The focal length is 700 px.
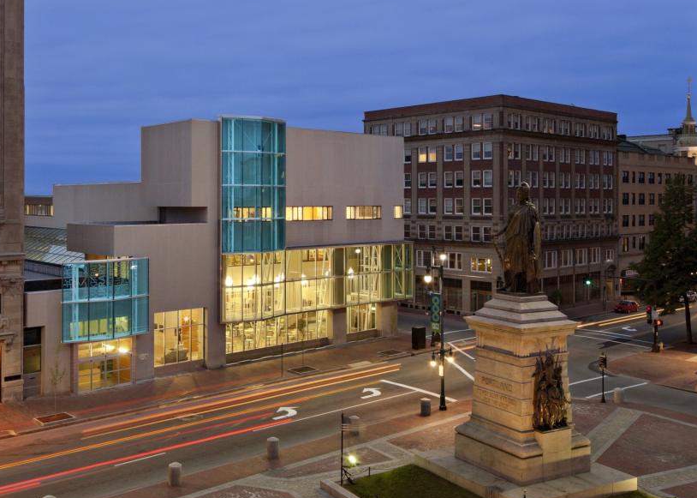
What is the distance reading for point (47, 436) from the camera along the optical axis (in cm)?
3168

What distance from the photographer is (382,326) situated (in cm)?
5710

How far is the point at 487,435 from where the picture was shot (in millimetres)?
23327

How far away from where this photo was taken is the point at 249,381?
42124 mm

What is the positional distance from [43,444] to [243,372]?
51.4 ft

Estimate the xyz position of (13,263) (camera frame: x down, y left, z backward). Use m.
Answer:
(0.78, 17.91, -37.17)

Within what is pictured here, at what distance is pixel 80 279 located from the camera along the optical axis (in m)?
38.9

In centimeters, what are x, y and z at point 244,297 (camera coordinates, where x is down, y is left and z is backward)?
(317, 689, -4647)

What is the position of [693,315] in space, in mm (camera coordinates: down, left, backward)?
(6750, -34803, -72160)

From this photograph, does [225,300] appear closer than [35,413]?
No

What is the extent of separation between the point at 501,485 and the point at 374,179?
122 feet

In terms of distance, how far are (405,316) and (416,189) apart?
15.3 m

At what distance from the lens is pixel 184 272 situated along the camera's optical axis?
4416cm

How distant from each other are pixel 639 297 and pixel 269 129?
104 ft

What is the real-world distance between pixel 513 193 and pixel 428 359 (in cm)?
2819

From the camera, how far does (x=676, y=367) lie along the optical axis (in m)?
46.5

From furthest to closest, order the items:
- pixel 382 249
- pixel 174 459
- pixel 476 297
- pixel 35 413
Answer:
pixel 476 297 → pixel 382 249 → pixel 35 413 → pixel 174 459

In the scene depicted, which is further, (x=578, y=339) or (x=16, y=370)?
(x=578, y=339)

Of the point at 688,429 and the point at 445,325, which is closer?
the point at 688,429

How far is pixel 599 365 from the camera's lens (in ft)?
126

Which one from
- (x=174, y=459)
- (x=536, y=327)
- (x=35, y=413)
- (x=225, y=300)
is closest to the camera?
(x=536, y=327)

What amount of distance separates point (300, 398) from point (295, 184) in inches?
717

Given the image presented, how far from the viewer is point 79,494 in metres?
24.3
